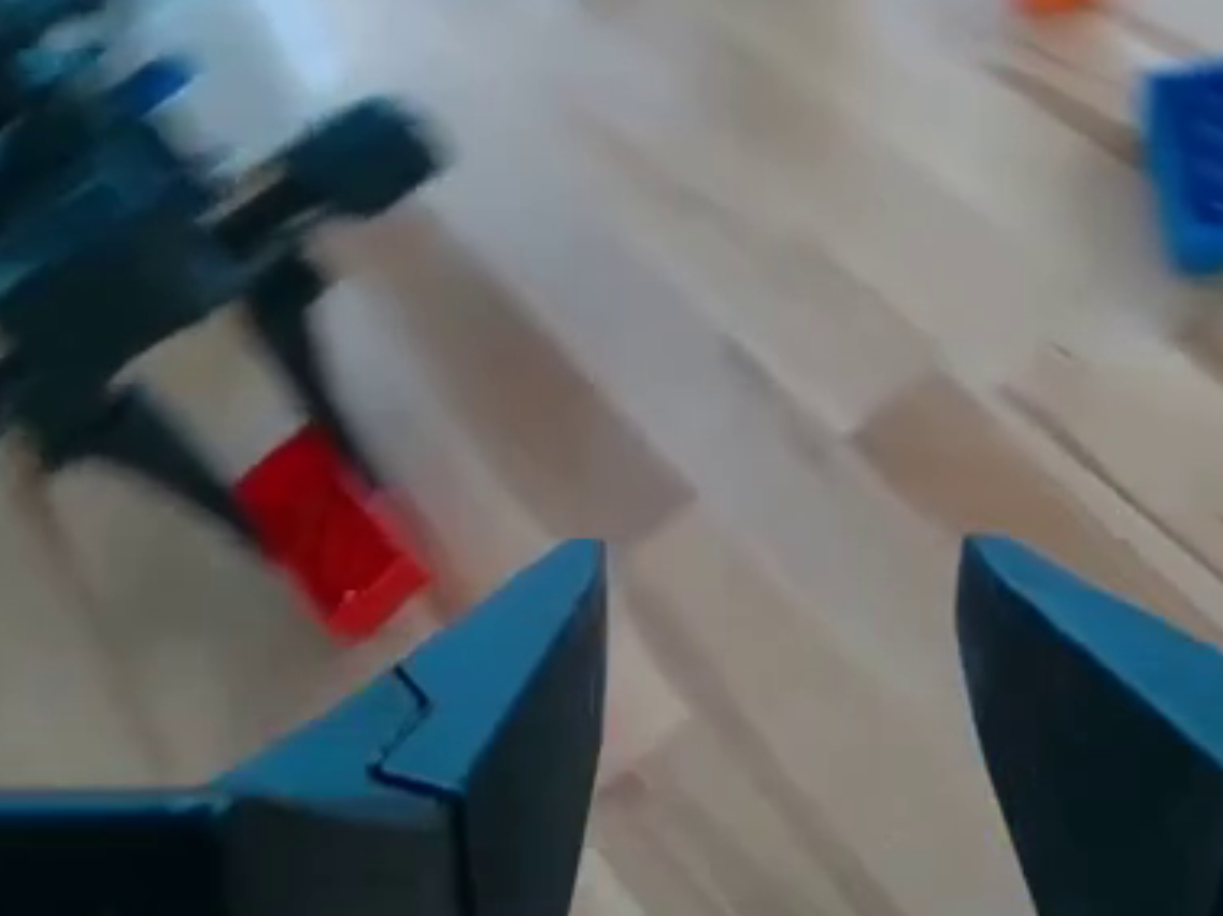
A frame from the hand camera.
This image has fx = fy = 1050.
Input: On the image's horizontal axis, does the red block at (x=321, y=514) fall left or right of the blue block at (x=1214, y=166)?
Output: left
Input: Is the red block at (x=321, y=514) over 7 centimeters wide? Write 1 for yes and 0 for no.
Output: 0
Input: Moving the red block at (x=321, y=514) toward the blue block at (x=1214, y=166): up or down, as seen in the picture?
Output: up
